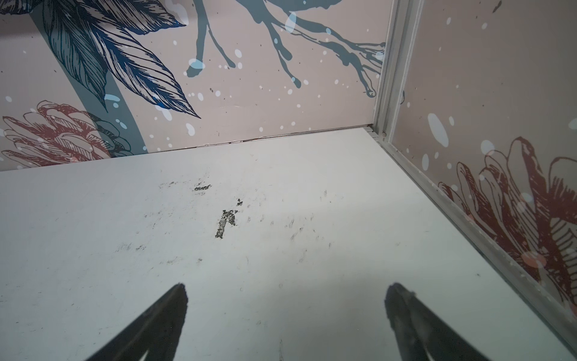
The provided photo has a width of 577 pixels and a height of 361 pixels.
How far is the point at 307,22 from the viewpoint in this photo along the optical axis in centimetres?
38.6

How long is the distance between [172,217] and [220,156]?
15.5 centimetres

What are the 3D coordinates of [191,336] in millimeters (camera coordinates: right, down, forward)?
(-85, 131, 178)

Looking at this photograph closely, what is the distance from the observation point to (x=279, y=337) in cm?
17.3

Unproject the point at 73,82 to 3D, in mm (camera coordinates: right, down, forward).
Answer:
(-429, -179, 404)

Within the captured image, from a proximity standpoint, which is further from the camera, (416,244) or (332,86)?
(332,86)

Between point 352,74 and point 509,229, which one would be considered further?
point 352,74

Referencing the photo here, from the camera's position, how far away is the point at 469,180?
11.78 inches

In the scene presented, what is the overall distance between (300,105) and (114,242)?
404 millimetres

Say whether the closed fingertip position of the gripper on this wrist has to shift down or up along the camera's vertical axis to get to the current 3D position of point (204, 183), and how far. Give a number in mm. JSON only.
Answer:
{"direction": "up", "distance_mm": 41}

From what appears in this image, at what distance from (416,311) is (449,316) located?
15.4cm

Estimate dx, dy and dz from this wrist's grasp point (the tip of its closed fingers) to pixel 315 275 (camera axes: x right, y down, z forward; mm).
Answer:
(30, 45, 117)

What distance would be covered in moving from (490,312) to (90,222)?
1.578 feet

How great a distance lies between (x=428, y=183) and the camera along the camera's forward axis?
0.379 meters

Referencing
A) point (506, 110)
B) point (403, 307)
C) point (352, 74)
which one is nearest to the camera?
point (403, 307)

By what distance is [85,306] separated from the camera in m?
0.204

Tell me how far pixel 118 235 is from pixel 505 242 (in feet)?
1.668

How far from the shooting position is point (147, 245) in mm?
257

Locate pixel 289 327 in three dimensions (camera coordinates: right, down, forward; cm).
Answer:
(0.1, 12.4, 17.8)

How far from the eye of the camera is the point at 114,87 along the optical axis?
416 mm

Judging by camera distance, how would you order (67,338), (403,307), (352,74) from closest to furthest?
(403,307)
(67,338)
(352,74)

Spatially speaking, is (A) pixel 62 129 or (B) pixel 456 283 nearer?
(B) pixel 456 283

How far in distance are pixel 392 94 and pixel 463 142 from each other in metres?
0.191

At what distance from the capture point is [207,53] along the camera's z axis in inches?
15.82

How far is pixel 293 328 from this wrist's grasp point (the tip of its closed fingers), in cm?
11.1

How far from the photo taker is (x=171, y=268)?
22.9 cm

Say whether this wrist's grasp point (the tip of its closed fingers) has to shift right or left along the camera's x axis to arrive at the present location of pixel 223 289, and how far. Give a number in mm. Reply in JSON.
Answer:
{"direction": "left", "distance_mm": 65}
